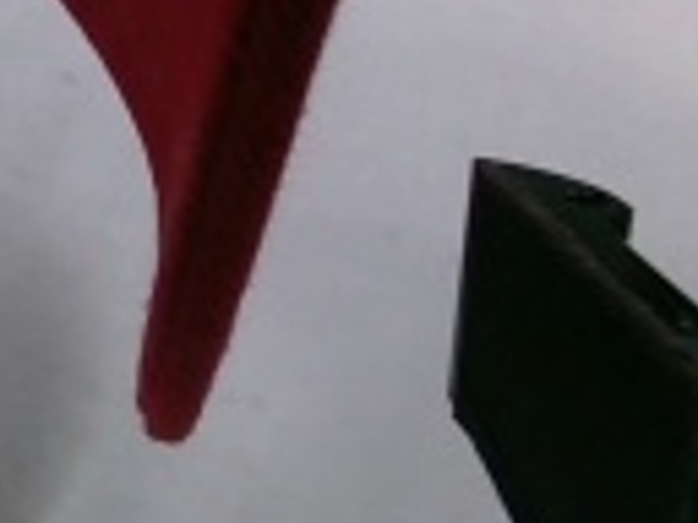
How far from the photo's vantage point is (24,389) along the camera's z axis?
8.13 inches

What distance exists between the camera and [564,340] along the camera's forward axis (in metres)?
0.094

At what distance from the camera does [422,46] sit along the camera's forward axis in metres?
0.333

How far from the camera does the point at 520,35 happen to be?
353 millimetres

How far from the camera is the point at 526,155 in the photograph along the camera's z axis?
311 millimetres

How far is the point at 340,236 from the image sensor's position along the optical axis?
265 mm

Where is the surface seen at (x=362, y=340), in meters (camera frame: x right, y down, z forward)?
(0.001, 0.016, 0.245)

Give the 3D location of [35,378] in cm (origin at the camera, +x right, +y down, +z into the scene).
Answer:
(-5.7, 2.1, 20.9)

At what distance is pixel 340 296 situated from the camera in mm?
251

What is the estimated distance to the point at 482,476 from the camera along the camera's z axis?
9.09 inches

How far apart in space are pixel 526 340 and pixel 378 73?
0.223 meters

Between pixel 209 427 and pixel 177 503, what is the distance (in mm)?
18

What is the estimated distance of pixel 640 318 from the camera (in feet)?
0.275

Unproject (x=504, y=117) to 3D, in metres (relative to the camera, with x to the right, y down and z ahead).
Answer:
(0.038, -0.038, 0.320)
